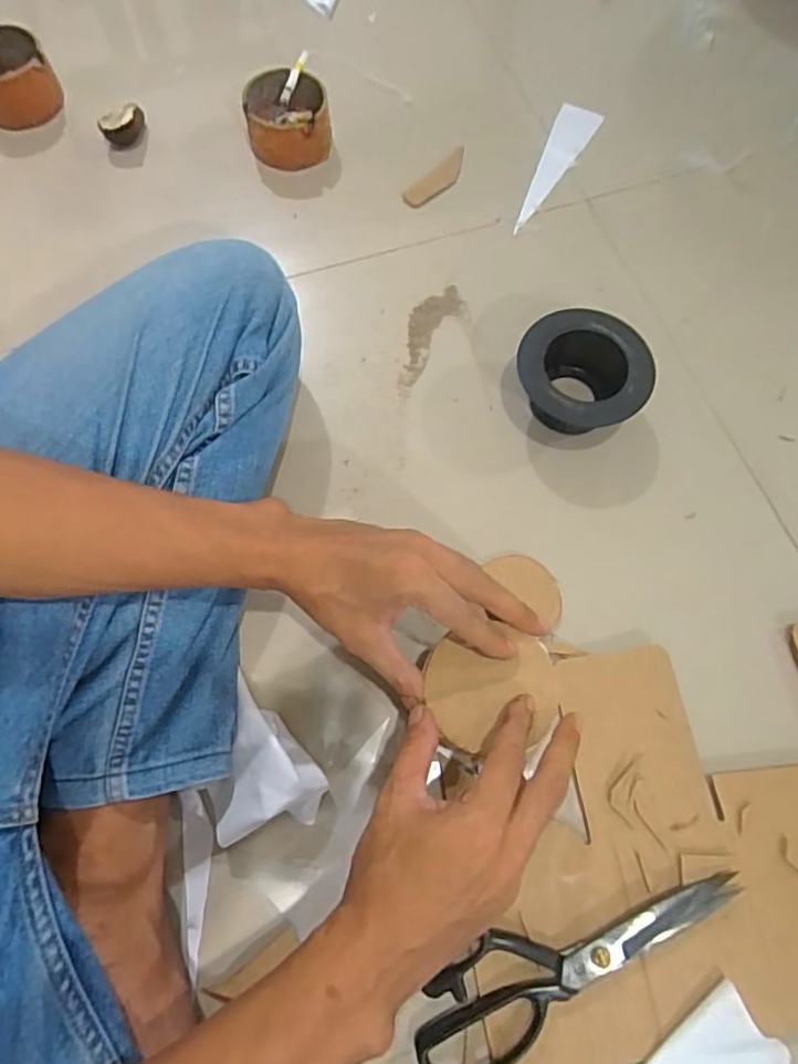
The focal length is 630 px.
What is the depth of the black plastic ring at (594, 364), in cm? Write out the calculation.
Endpoints: (517, 372), (655, 372)
Actual size ≈ 11.7 cm
Size in pixels = 655 − 517 = 138 px
Distance from the camera = focal length × actual size ÷ size in pixels = 630 × 11.7 ÷ 138 = 53.4 cm
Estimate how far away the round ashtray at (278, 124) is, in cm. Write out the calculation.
Endpoints: (287, 68), (287, 172)
Actual size ≈ 10.6 cm
Size in pixels = 172 − 68 = 104 px
Distance from the camera = focal length × actual size ÷ size in pixels = 630 × 10.6 ÷ 104 = 64.2 cm
